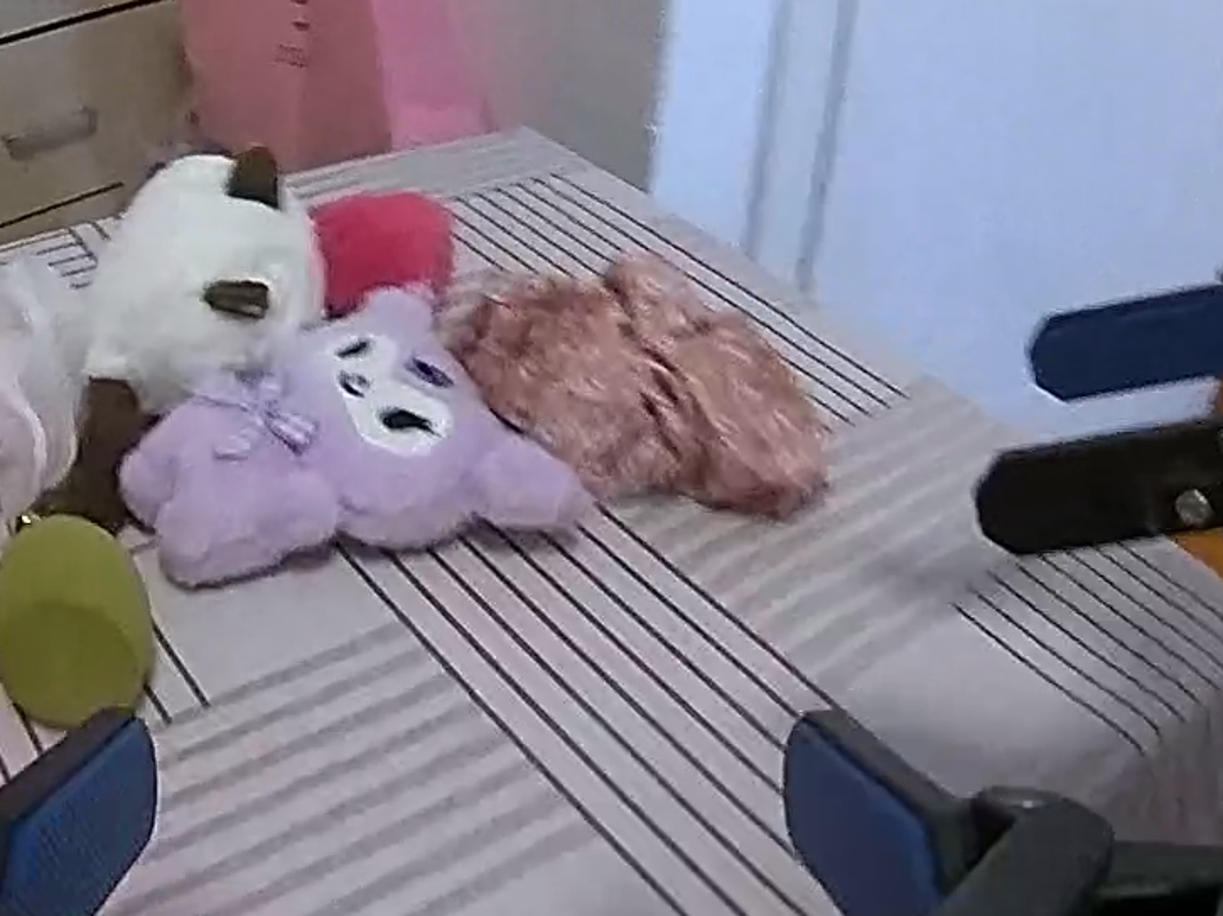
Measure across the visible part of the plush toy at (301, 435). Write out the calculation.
Physical size ≈ 9.8 cm
Edges: (123, 463), (486, 407)
Apparent size = √((486 − 123)² + (463 − 407)²) = 367 px
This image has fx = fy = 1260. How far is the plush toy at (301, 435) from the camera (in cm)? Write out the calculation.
Depth = focal length × physical size ÷ apparent size = 1260 × 9.8 ÷ 367 = 33.6 cm
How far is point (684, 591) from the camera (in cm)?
33.1
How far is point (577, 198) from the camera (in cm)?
52.3
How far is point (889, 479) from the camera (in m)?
0.374
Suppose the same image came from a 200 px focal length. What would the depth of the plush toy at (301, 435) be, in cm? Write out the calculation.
Depth = focal length × physical size ÷ apparent size = 200 × 9.8 ÷ 367 = 5.3 cm
